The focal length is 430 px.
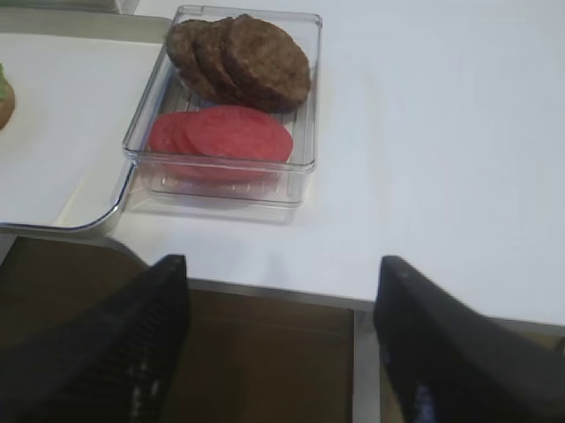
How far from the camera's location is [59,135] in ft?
1.179

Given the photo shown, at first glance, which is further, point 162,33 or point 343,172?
point 162,33

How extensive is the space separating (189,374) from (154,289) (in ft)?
3.139

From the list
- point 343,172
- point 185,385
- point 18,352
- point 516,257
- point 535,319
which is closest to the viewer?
point 18,352

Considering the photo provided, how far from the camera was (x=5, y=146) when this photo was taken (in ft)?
1.142

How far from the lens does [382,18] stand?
0.489 m

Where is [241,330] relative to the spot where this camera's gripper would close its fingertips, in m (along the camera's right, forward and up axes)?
(-0.102, 0.893, -0.287)

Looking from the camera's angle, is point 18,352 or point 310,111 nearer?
point 18,352

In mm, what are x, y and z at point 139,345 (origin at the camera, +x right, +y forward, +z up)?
(-29, 86, -29)

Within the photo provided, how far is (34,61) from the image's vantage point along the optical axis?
41.6 cm

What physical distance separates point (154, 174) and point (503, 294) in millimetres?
256

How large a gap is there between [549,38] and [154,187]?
1.494 feet

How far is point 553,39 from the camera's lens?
481mm

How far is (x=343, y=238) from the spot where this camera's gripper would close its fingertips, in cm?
19.6

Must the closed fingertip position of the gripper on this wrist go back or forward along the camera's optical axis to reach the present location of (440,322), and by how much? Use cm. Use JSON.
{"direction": "back", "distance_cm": 4.2}

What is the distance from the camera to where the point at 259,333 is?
1013 mm

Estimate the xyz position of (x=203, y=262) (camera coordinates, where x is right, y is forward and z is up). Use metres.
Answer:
(-0.056, 0.297, -0.044)

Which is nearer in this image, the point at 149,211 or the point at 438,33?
the point at 149,211

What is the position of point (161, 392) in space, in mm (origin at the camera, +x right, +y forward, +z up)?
(-29, 102, -46)

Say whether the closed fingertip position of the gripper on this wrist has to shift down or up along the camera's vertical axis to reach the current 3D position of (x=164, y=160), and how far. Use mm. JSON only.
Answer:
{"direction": "up", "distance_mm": 50}

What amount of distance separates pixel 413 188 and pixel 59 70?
1.118 feet

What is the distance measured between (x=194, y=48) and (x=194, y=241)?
15.4 centimetres

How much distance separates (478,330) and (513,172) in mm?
324

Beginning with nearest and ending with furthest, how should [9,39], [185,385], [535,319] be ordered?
[535,319] < [9,39] < [185,385]

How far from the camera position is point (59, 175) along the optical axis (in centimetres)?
33.4

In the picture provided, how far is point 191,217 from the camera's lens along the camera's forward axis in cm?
31.8

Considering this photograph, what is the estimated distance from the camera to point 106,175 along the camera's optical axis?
0.336 meters
